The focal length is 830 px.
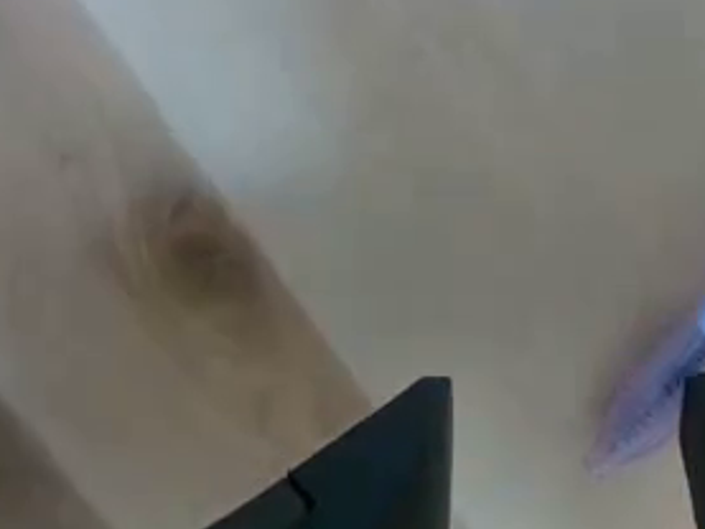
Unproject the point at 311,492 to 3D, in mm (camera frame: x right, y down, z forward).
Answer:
(-3, 20, 73)

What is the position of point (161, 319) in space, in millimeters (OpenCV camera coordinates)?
(-26, 8, 123)

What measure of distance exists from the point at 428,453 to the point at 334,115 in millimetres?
51

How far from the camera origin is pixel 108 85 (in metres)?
0.12

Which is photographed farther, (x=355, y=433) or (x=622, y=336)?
(x=622, y=336)

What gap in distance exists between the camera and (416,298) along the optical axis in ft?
0.39

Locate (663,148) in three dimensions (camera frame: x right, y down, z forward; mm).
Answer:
(44, -16, 111)

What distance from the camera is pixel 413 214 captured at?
11.6cm

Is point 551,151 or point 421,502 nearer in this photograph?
point 421,502

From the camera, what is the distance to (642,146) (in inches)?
4.36

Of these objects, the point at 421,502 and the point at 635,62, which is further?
the point at 635,62

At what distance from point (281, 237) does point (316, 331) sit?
14 millimetres

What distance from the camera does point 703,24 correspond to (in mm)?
107

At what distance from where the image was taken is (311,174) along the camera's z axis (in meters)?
0.12

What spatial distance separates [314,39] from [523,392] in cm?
5.8

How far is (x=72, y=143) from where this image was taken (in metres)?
0.12

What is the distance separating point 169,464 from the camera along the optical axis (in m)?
0.13

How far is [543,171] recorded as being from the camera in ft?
0.37

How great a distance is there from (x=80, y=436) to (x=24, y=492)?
1.2cm
